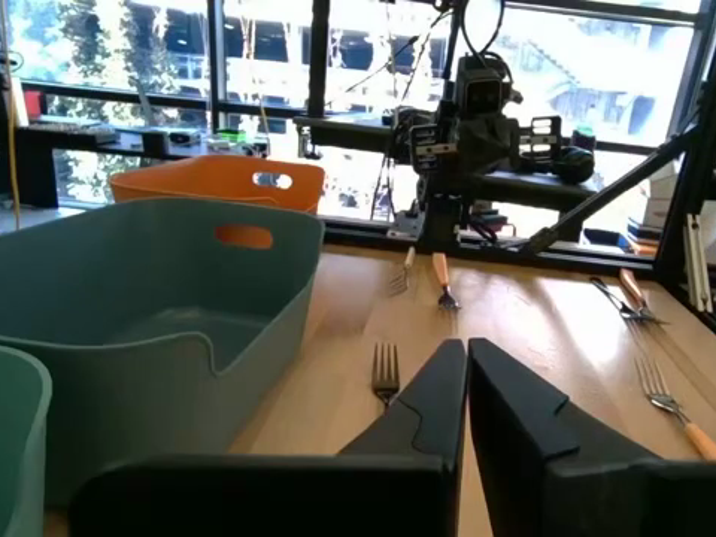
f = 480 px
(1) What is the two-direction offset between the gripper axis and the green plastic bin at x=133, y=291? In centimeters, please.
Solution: left: 28.1, down: 11.6
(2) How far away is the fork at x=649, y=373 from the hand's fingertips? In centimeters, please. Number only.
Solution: 43.9
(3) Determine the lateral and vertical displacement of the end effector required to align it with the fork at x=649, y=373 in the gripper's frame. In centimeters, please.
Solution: right: 22.1, down: 20.2
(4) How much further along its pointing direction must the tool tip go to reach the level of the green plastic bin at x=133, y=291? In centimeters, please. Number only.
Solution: 32.5
